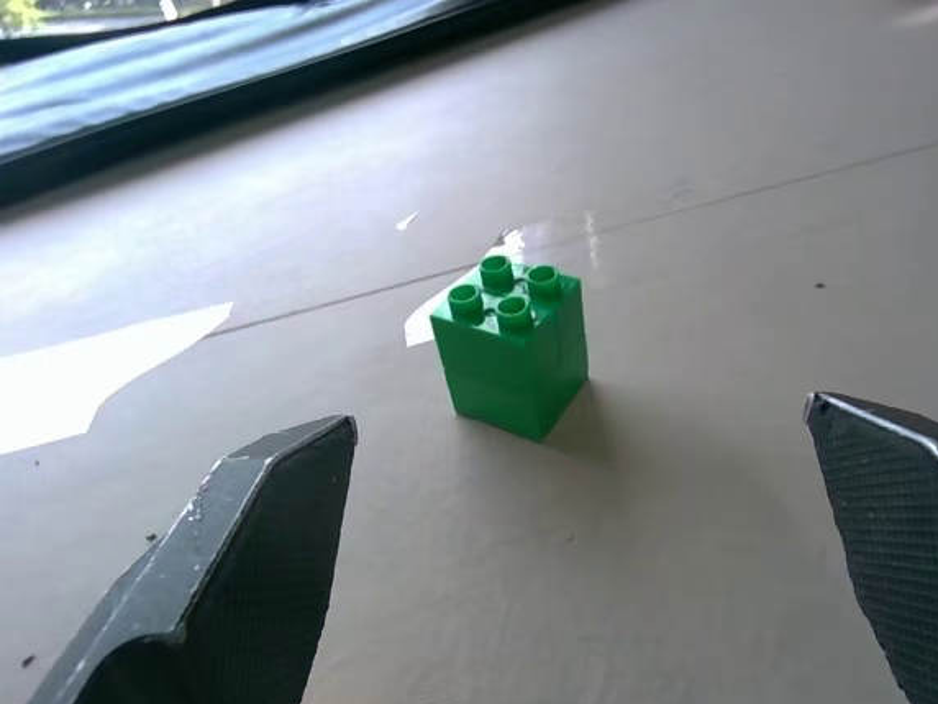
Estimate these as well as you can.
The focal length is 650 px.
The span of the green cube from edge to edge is 4.9 cm.
